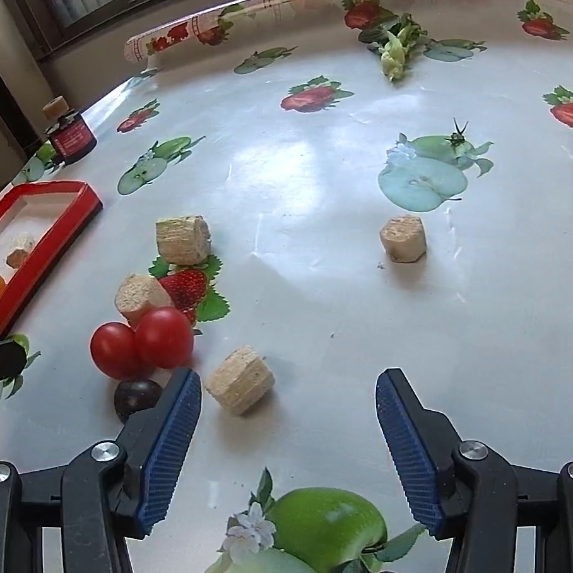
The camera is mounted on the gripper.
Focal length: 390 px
> With an aperture of 14 mm, is the gripper wide enough for the block @ column 242, row 377?
[A] No [B] Yes
[A]
> camera frame: the location of the small red tomato @ column 165, row 341 relative to the block @ column 242, row 377, as left/right, up/down, forward/back distances?
[A] right: 42 mm / up: 11 mm / forward: 24 mm [B] left: 42 mm / up: 11 mm / forward: 24 mm
[B]
